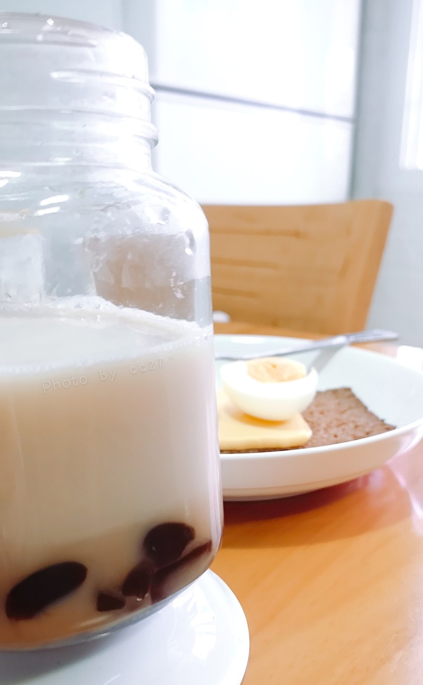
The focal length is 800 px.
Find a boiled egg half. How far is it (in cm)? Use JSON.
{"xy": [269, 387], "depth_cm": 38.5}
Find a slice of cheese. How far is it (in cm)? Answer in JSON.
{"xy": [257, 429], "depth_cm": 36.2}
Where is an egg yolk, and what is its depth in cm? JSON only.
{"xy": [275, 370], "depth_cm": 41.0}
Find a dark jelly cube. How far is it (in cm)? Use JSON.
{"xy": [44, 589], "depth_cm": 24.9}
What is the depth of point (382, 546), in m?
0.319
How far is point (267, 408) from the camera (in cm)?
37.4
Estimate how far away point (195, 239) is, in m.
0.281
